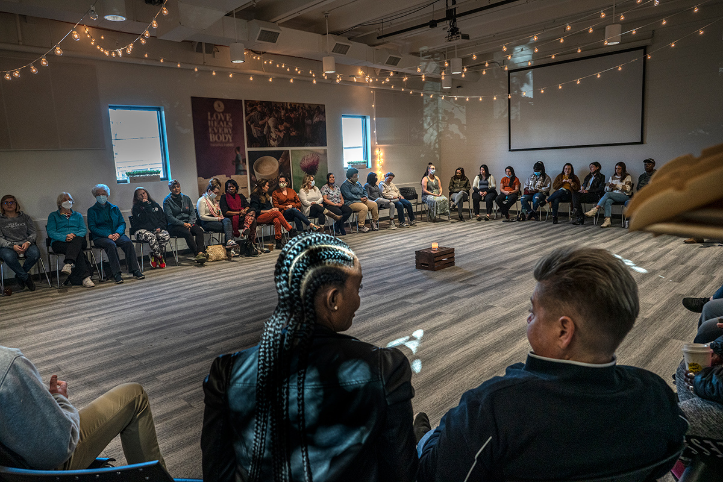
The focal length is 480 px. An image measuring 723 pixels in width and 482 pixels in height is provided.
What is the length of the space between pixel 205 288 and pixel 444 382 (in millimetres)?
3684

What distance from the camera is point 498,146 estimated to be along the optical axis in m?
11.9

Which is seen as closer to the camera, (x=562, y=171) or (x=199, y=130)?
(x=199, y=130)

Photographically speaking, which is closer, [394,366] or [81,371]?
[394,366]

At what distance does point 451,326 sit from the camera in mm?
3967

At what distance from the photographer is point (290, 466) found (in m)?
1.05

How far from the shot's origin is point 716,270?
5352 mm

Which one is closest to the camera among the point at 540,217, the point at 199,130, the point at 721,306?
the point at 721,306

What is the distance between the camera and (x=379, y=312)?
14.4 ft

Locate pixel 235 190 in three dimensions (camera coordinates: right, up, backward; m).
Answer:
(-2.17, 0.86, -8.19)

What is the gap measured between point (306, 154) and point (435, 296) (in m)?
5.90

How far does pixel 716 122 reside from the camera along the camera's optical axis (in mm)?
8727

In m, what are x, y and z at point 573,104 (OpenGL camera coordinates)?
(4.65, 2.99, -10.45)

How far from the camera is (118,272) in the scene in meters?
6.35

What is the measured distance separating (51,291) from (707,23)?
37.1 feet

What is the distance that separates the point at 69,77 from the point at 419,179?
26.4 feet

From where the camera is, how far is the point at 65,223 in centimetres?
639

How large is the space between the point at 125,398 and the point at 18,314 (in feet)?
13.4

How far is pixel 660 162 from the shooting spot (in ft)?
30.3

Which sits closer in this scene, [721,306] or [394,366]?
[394,366]

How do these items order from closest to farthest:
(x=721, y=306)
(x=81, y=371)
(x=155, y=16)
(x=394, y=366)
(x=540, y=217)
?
(x=394, y=366) < (x=721, y=306) < (x=81, y=371) < (x=155, y=16) < (x=540, y=217)

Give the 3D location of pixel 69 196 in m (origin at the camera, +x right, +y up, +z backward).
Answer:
(-3.94, 0.61, -6.45)

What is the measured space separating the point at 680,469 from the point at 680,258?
5.20m
